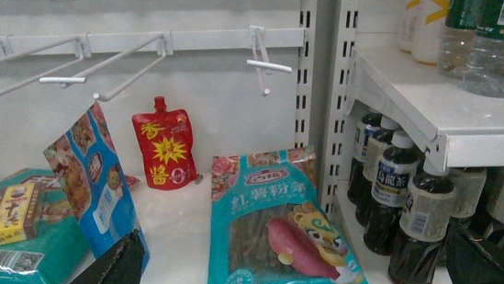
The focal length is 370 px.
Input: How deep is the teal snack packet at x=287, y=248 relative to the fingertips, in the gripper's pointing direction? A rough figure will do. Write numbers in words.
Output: eleven inches
